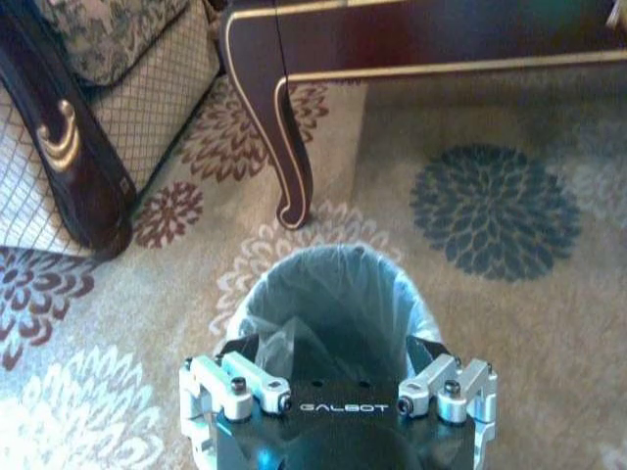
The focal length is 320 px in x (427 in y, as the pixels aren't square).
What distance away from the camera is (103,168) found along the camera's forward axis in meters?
0.814

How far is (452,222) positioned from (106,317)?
874mm

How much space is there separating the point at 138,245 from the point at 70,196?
206 millimetres

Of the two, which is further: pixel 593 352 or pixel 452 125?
pixel 452 125

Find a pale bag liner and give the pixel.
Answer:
(327, 295)

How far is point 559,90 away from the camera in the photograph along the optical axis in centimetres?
99.2

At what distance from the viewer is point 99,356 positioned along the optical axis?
0.723 m

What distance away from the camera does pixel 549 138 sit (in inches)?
34.81

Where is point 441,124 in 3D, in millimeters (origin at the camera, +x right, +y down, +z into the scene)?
(384, -265, 994)

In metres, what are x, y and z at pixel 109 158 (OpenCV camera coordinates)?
(-0.552, -0.157, 0.833)

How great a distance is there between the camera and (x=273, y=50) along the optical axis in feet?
1.933

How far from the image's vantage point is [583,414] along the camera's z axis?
51.8cm

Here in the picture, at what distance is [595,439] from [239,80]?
774mm

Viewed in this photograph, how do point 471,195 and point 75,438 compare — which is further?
point 471,195

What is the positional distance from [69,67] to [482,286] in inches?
39.18

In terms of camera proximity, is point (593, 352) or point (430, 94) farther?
point (430, 94)

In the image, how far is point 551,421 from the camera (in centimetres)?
52.0

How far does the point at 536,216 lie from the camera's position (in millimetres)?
749

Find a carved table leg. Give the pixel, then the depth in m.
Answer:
[284,147], 0.717 m
